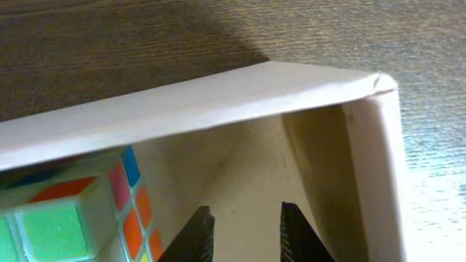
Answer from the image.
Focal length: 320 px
left or right to line up w/ the multicoloured cube at (59,229)?
left
Estimate how far from the lens the multicoloured cube at (59,229) is. Answer in centimetres. Roughly is fine. Spell it out.
nine centimetres
